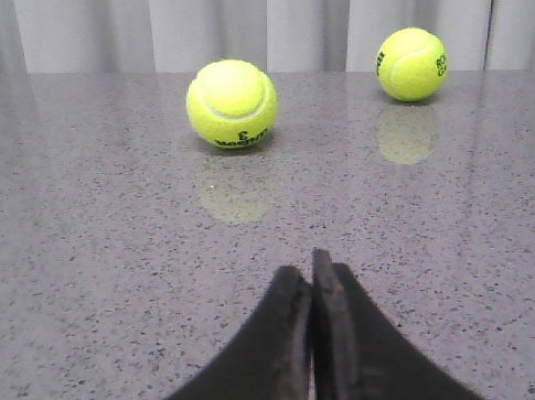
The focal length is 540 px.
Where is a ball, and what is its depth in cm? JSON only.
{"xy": [232, 103], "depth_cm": 38.4}
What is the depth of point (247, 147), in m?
0.421
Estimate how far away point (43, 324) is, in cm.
23.7
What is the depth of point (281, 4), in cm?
61.7
